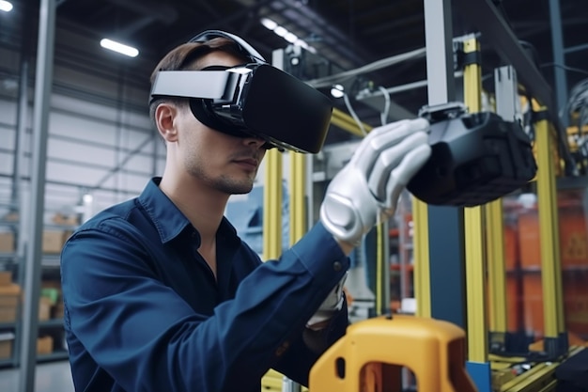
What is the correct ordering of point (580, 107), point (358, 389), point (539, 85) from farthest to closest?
1. point (580, 107)
2. point (539, 85)
3. point (358, 389)

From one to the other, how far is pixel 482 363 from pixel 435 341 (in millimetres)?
909

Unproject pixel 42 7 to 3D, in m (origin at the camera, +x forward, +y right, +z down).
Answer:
(2.51, -1.24, -0.93)

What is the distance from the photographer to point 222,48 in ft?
3.39

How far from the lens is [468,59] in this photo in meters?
1.71

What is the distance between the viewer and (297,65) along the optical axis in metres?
2.18

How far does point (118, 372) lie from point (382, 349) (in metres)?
0.38

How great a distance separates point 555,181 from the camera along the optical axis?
2.54 meters

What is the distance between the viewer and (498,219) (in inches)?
97.3

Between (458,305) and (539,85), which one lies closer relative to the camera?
(458,305)

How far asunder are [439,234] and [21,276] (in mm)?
6191

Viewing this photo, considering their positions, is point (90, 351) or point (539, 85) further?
point (539, 85)

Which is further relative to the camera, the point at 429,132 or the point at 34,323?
the point at 34,323

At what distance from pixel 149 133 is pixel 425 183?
9.35 m

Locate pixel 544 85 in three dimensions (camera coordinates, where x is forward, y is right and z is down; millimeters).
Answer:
(2109, 1041, -461)

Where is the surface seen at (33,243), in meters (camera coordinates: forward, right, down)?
(2.30, -1.18, 0.22)

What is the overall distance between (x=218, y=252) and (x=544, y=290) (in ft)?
5.83

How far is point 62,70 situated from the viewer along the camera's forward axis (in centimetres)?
809

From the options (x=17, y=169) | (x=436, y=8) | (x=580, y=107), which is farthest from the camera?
(x=17, y=169)

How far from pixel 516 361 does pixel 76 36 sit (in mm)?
8361

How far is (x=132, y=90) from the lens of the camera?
9.18m

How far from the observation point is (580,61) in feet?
20.1

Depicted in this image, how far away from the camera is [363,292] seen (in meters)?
3.12
